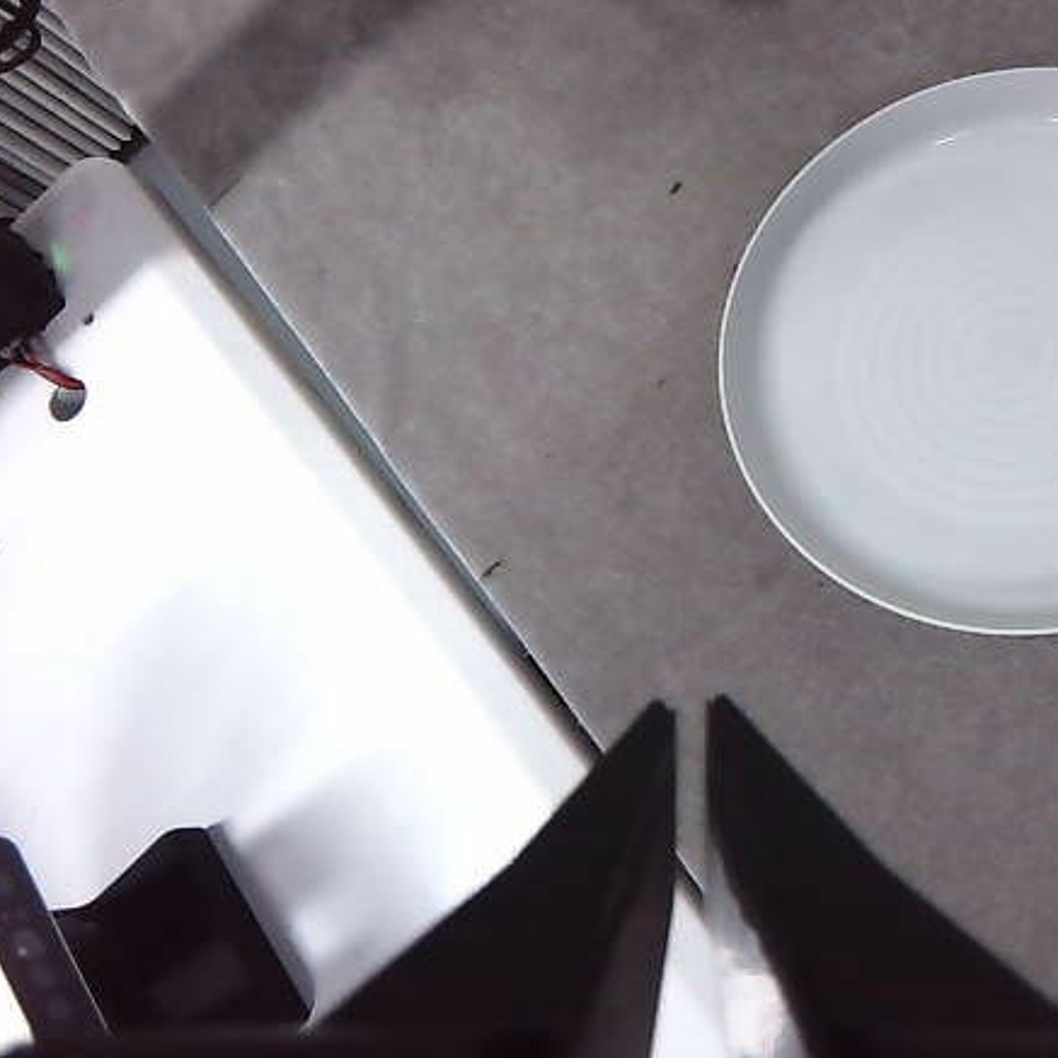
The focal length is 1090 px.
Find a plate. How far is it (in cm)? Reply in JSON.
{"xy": [1035, 325], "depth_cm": 35.2}
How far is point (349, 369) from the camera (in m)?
0.44
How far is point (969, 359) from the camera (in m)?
0.36
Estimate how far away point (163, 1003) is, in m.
0.38
